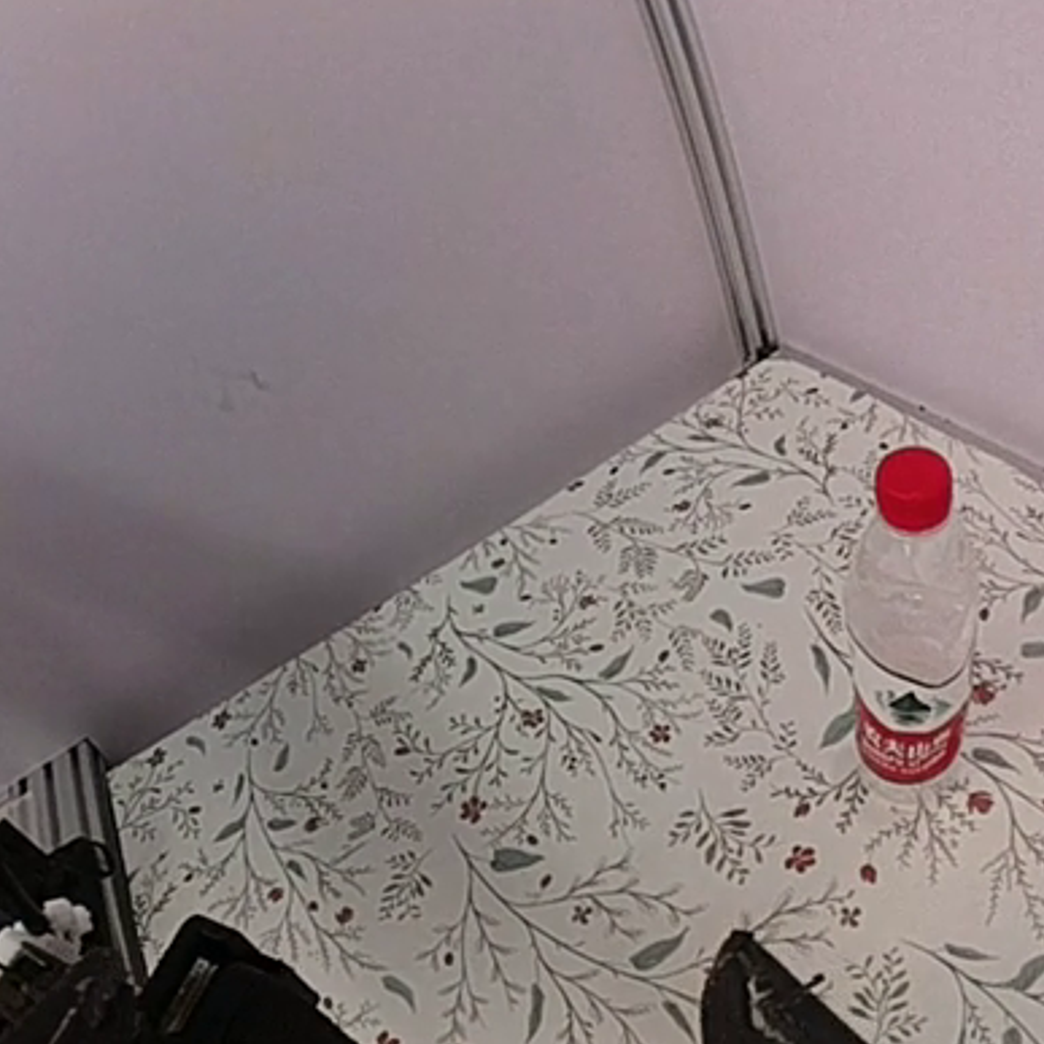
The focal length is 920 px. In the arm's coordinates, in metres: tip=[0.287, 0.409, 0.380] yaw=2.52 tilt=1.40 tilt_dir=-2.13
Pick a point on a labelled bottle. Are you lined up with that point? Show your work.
Labelled bottle: at (915, 594)
Going straight down, the gripper lands: below the image
Offset right in the image: about 0.144 m
Offset up in the image: about 0.210 m
Image right, in the arm's axes = (cos(yaw), sin(yaw)) = (cos(2.52), sin(2.52)) = (-0.813, 0.582)
Image up, in the arm's axes = (-sin(yaw), cos(yaw)) = (-0.582, -0.813)
Move = offset right * image right + offset up * image up = 0.144 * (-0.813, 0.582) + 0.210 * (-0.582, -0.813) = (-0.239, -0.087) m
Goal = tip + move = (0.287, 0.409) + (-0.239, -0.087) = (0.048, 0.322) m
Distance to move = sqrt((-0.239)^2 + (-0.087)^2) = 0.254 m
Lined up (within 0.02 m)? 0.254 >= 0.02, so no
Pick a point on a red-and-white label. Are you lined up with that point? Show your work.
Red-and-white label: at (907, 721)
Going straight down, the gripper lands: below the image
Offset right in the image: about 0.137 m
Offset up in the image: about 0.206 m
Image right, in the arm's axes = (cos(yaw), sin(yaw)) = (cos(2.52), sin(2.52)) = (-0.813, 0.582)
Image up, in the arm's axes = (-sin(yaw), cos(yaw)) = (-0.582, -0.813)
Move = offset right * image right + offset up * image up = 0.137 * (-0.813, 0.582) + 0.206 * (-0.582, -0.813) = (-0.231, -0.088) m
Goal = tip + move = (0.287, 0.409) + (-0.231, -0.088) = (0.056, 0.321) m
Distance to move = sqrt((-0.231)^2 + (-0.088)^2) = 0.247 m
Lined up (within 0.02 m)? 0.247 >= 0.02, so no
